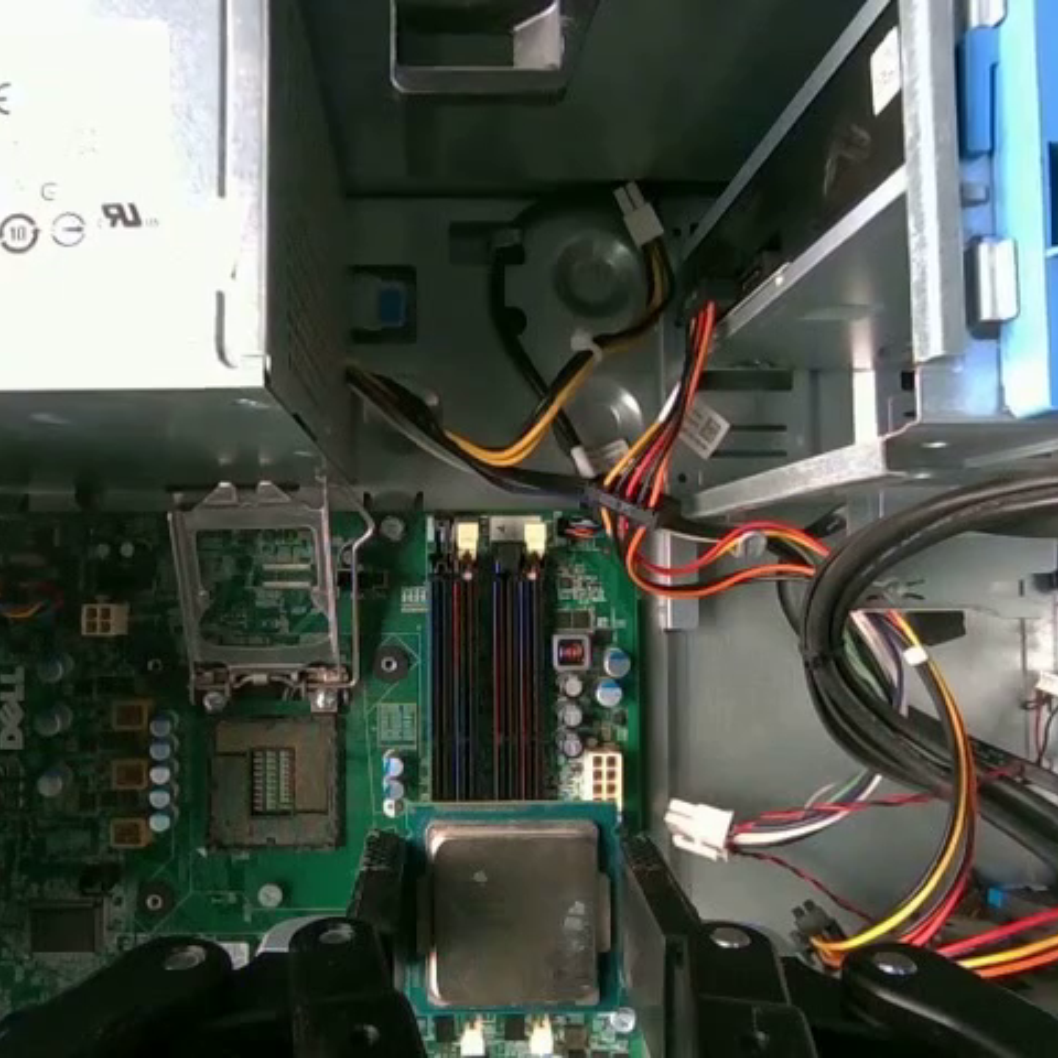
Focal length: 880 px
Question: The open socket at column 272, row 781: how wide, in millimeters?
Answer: 41 millimeters

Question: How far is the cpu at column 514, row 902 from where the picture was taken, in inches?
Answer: 5.8 inches

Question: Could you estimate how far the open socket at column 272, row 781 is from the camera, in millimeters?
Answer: 276 millimeters

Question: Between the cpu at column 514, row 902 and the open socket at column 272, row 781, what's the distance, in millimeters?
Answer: 145 millimeters

